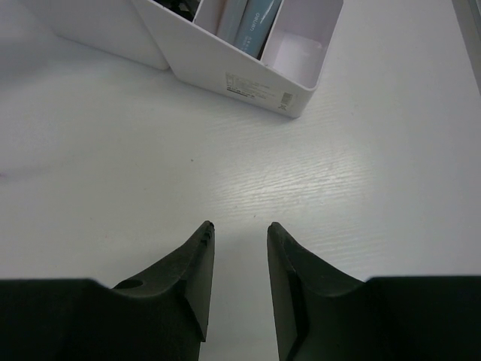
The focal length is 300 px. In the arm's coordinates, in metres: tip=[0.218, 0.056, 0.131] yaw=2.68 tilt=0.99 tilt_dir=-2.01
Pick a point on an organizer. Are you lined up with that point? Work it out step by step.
Organizer: pixel (279, 82)
Spot straight below the gripper: (246, 227)
Gap right in the picture: about 0.030 m
Gap up in the picture: about 0.115 m
Picture right, in the arm's axes = (cos(yaw), sin(yaw)) = (cos(2.68), sin(2.68)) = (-0.895, 0.445)
Picture up, in the arm's axes = (-sin(yaw), cos(yaw)) = (-0.445, -0.895)
Move = gap right * picture right + gap up * picture up = 0.030 * (-0.895, 0.445) + 0.115 * (-0.445, -0.895) = (-0.078, -0.090) m
Target = tip + move = (0.218, 0.056) + (-0.078, -0.090) = (0.140, -0.034) m
Length of the move = sqrt((-0.078)^2 + (-0.090)^2) = 0.119 m
Lined up (within 0.02 m)? 0.119 >= 0.02, so no
